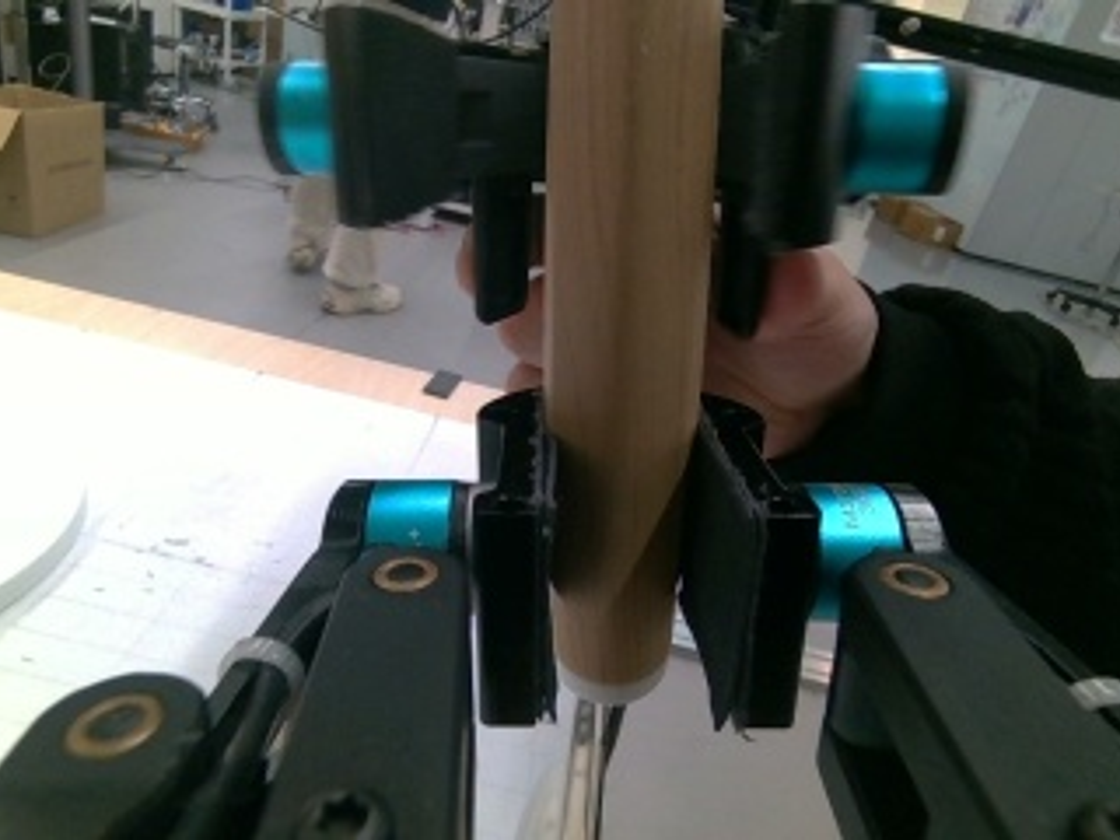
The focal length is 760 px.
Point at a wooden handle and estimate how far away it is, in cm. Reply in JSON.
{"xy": [635, 47], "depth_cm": 7.9}
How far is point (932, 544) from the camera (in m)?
0.08
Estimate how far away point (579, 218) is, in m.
0.09
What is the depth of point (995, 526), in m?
0.25
